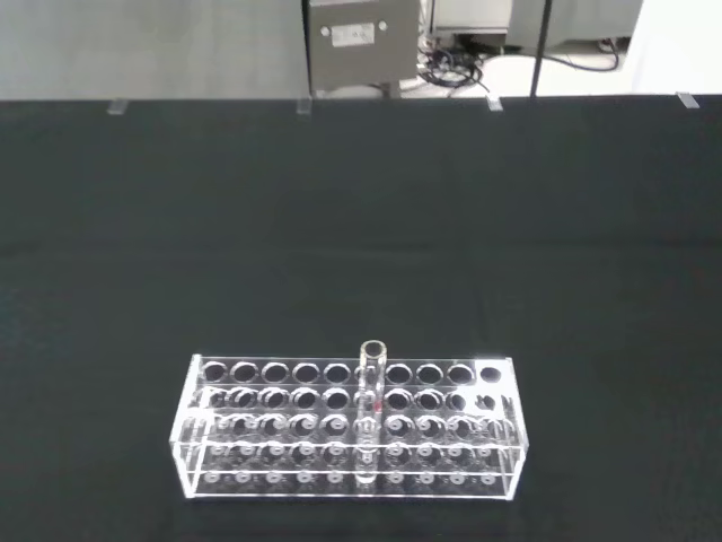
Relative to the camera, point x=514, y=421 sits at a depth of 19.6 inches.
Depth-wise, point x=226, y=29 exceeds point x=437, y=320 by 37.0 inches.
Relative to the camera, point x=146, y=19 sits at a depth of 61.2 inches.
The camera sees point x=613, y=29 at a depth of 107.3 inches.
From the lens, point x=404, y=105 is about 39.1 inches away.
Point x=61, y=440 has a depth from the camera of 22.4 inches.
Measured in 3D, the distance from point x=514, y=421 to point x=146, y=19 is 54.6 inches.
